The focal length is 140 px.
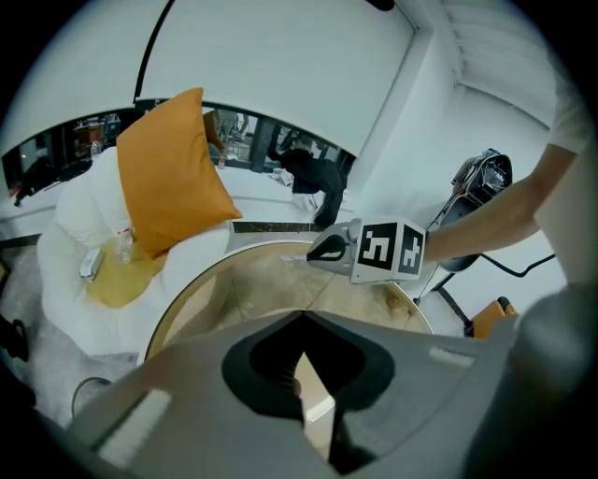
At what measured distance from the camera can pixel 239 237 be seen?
973 mm

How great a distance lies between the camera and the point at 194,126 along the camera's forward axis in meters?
0.297

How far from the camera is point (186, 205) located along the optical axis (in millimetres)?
336

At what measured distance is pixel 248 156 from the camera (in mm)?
966

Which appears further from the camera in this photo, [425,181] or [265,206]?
[425,181]

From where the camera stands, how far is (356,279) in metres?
0.169

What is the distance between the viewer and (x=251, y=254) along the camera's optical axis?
30.1 cm

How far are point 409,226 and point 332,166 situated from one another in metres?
1.054

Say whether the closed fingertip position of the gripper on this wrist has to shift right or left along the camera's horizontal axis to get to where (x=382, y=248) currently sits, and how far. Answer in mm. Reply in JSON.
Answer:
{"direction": "right", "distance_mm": 80}

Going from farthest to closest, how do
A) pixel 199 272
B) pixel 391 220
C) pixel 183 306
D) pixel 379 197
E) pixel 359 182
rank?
pixel 379 197 → pixel 359 182 → pixel 199 272 → pixel 183 306 → pixel 391 220

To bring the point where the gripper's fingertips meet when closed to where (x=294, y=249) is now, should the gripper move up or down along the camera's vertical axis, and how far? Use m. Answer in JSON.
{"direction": "up", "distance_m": 0.035}

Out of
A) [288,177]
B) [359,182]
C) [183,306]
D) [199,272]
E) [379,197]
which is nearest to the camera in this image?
[183,306]

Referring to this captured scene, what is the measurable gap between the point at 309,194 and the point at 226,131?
4.378 feet

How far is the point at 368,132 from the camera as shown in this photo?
104.9 cm

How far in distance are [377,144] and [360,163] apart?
0.238 meters

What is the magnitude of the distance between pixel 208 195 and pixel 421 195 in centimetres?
237.6

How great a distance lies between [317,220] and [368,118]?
1.051 m

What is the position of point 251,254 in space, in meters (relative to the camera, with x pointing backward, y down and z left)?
(-0.301, 0.026, 0.110)

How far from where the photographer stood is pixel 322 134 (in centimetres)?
93.0

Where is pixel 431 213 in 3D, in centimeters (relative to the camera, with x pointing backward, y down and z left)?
(-157.4, -40.3, -183.6)

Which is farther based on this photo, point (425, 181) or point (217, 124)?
point (425, 181)

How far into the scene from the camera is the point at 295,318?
3.61 inches

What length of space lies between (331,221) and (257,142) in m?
0.848

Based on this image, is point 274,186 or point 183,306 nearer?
point 183,306

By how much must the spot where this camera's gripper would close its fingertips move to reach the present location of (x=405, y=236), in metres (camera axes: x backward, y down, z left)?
(-0.016, -0.059, -0.099)

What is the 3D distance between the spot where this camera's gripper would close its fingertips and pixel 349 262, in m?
0.130

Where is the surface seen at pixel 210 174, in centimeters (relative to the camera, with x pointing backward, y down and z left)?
(-34.9, -19.8, 26.5)
